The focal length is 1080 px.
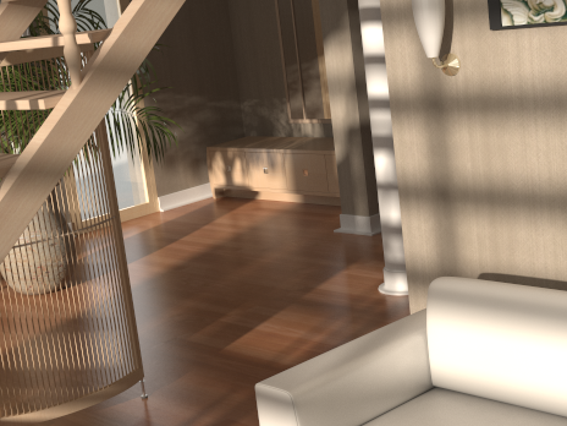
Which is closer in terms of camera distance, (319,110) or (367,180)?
(367,180)

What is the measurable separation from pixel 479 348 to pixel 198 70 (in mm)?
6254

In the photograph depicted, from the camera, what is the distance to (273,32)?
30.4ft

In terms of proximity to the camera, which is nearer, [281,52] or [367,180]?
[367,180]

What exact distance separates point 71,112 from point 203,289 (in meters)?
3.53

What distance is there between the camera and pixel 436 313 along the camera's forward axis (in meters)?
3.63

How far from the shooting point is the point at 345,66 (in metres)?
7.34

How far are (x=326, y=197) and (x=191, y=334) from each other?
120 inches

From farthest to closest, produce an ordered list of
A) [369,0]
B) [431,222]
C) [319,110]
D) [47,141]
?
[319,110] → [369,0] → [431,222] → [47,141]

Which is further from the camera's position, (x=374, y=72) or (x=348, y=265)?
(x=348, y=265)

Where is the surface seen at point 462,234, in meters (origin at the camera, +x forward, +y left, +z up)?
(4.08, -0.65, -0.08)

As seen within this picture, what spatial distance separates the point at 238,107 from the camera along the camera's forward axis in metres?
9.74

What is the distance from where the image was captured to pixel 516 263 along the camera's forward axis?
3.94m

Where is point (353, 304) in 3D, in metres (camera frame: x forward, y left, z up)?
(5.99, -0.38, -0.50)

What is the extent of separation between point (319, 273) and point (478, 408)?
326cm

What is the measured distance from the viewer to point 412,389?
11.8ft

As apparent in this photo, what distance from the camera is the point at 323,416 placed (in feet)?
10.9

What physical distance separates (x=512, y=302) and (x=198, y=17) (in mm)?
6380

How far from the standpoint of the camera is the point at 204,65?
371 inches

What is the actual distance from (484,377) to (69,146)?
1489 millimetres

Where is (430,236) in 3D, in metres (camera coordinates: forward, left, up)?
(4.19, -0.55, -0.09)

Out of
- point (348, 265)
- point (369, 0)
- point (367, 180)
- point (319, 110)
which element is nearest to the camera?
point (369, 0)

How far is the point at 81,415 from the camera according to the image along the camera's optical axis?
15.7 feet
